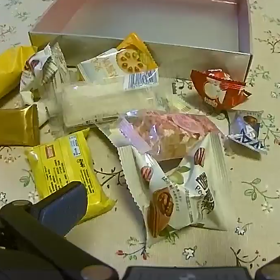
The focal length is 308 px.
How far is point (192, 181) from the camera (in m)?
0.198
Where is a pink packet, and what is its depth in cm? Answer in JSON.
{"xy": [172, 133], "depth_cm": 22.4}
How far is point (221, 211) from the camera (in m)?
0.213
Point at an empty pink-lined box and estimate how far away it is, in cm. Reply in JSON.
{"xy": [156, 13], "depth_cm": 42.8}
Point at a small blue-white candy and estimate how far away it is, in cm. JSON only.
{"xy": [246, 130], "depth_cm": 27.0}
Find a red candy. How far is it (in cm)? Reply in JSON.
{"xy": [220, 89], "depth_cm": 28.1}
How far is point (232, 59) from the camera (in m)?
0.308
